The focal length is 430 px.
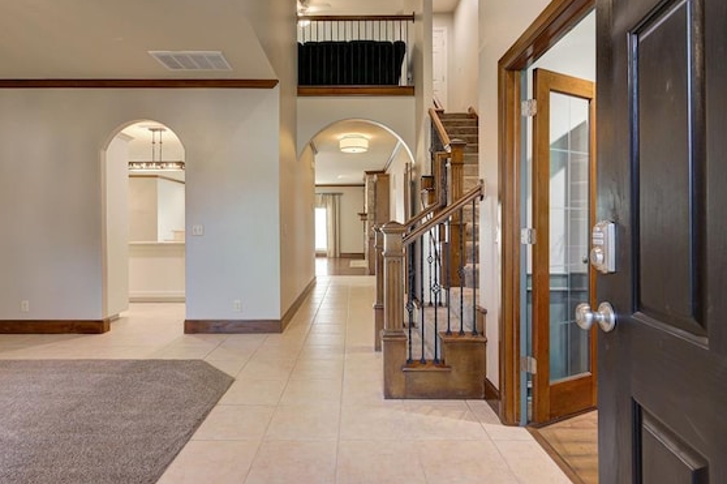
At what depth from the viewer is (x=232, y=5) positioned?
2.81 metres

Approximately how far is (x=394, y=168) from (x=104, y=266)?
228 inches

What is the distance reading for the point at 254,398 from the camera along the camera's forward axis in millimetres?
2800

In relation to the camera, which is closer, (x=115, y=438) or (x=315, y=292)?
(x=115, y=438)

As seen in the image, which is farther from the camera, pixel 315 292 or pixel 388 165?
pixel 388 165

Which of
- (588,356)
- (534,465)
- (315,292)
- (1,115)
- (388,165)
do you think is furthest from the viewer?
(388,165)

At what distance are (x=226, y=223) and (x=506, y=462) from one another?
11.1 feet

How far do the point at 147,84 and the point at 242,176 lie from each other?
1.35 metres

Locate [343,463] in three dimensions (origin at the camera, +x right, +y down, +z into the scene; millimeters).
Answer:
(-97, 1037, 2044)

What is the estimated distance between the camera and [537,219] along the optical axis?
2316 mm

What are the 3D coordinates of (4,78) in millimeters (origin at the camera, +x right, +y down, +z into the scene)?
(-3658, -1660, 4239)

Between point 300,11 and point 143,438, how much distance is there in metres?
7.93

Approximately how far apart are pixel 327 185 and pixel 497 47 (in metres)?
12.9

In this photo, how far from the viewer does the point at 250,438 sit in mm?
2272

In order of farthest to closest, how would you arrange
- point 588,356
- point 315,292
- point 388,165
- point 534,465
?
point 388,165, point 315,292, point 588,356, point 534,465

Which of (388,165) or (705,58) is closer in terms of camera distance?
(705,58)

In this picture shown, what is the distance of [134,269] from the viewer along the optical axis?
6.12m

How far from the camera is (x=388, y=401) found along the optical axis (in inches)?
108

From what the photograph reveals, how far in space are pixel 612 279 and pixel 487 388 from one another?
199 cm

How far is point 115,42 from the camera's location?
336 centimetres

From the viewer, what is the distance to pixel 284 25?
15.5 feet

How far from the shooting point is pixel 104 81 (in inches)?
169

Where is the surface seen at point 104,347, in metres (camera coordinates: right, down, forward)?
(-2.41, 0.98, 3.96)
